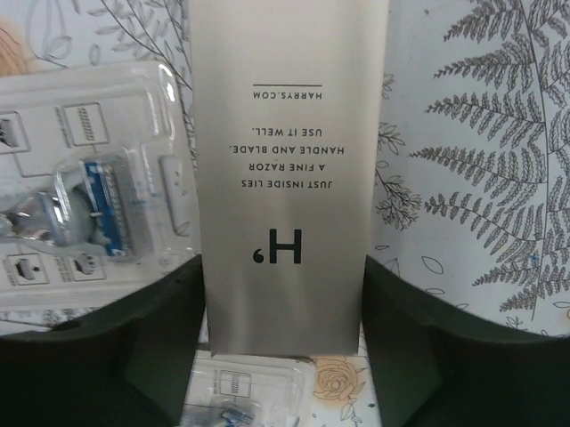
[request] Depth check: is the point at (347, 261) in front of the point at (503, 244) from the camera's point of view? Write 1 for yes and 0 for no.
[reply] 1
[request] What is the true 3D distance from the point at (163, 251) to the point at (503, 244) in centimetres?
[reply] 15
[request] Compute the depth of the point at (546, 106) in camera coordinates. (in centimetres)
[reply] 13
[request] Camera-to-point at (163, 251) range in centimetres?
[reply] 16
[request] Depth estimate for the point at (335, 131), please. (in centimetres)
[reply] 11
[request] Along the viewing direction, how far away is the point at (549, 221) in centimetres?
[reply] 15
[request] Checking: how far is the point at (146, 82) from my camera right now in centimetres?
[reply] 13
